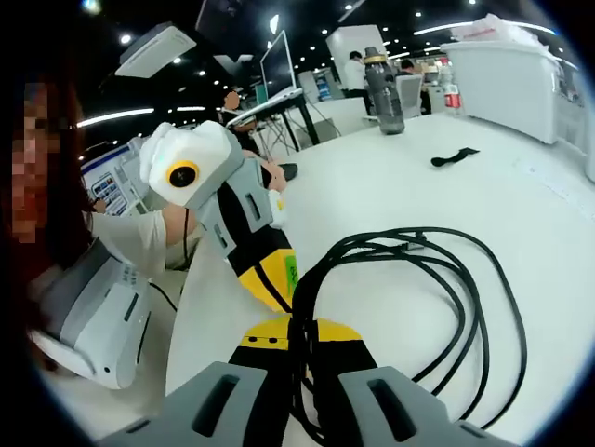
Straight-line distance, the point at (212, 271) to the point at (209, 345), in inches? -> 4.4 inches
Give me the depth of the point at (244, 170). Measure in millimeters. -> 158 millimeters
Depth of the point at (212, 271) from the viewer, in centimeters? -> 24.2 centimeters
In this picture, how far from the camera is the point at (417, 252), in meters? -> 0.160 meters
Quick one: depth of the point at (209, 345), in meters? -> 0.148 meters
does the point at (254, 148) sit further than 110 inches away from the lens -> no
